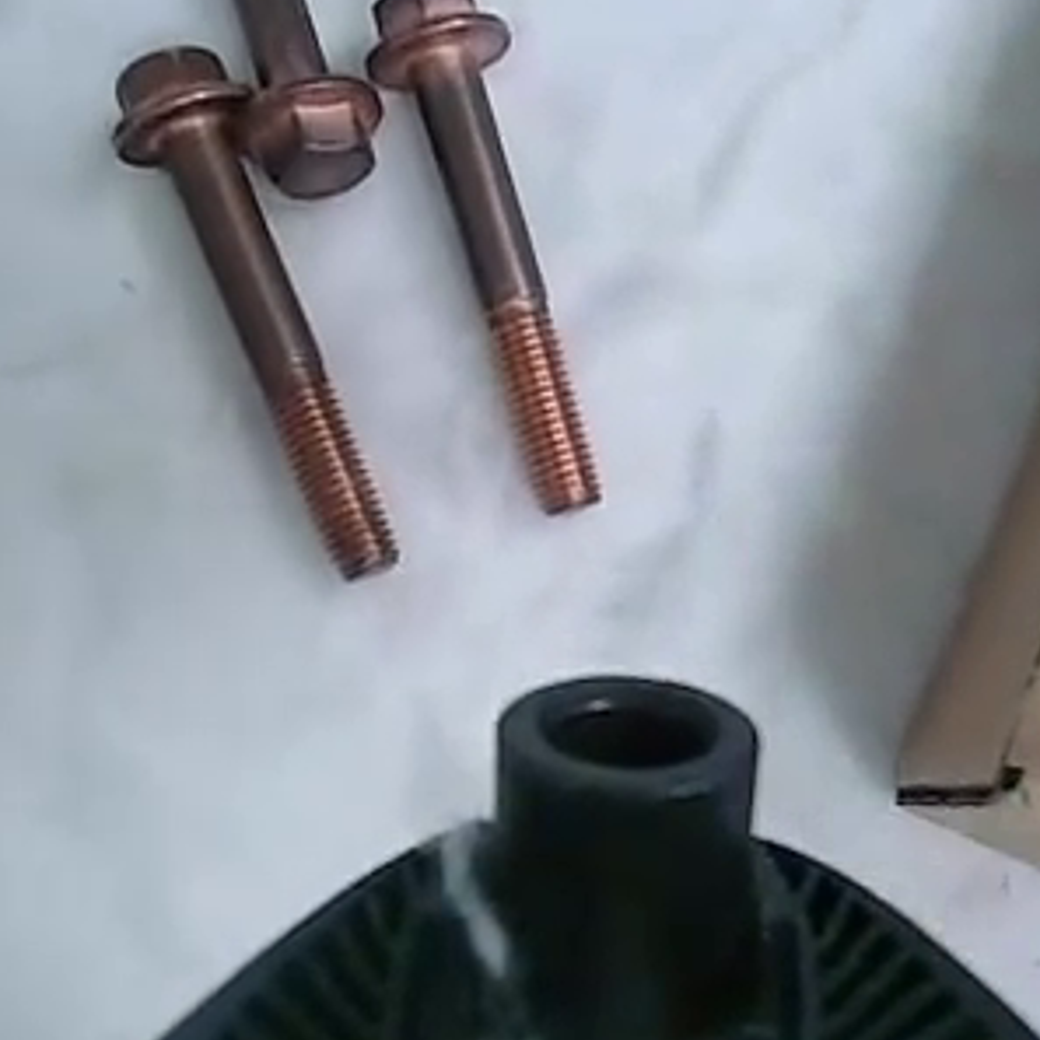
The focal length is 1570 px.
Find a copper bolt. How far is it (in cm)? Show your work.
Position in the image: (180, 96)
Edge pixels: (160, 55), (315, 523)
Span in pixels = √((315 - 160)² + (523 - 55)²) = 493 px
Physical span ≈ 6.5 cm
Distance from the camera = focal length · physical span / span in pixels = 1570 · 6.5 / 493 = 20.7 cm
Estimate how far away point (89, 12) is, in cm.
22.7
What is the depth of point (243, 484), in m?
0.223
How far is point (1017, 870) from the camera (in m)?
0.224
